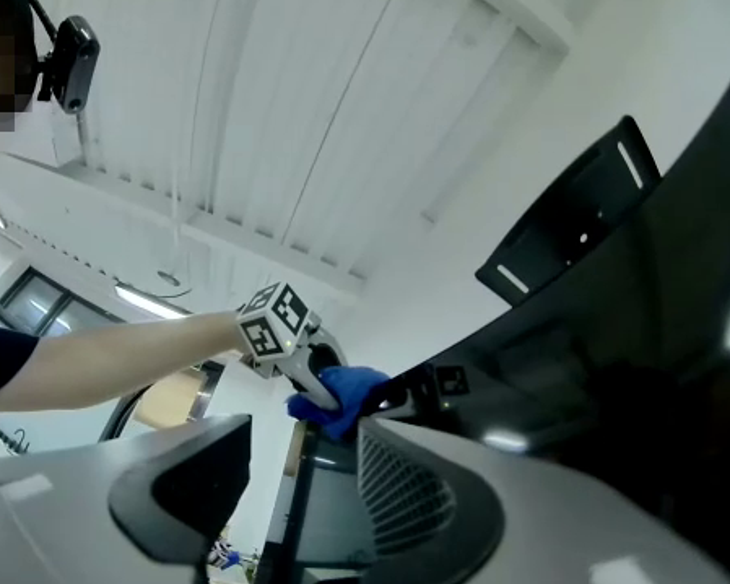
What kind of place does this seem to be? A room with a white ceiling
the depth at the cloth at (345,389), in m? 0.33 meters, roughly.
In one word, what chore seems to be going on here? Wiping
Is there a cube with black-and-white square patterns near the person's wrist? Yes, a cube with black-and-white markers is by the wrist.
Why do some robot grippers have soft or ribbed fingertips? They can bend or grip around an object's shape, which helps hold it without slipping or damage.
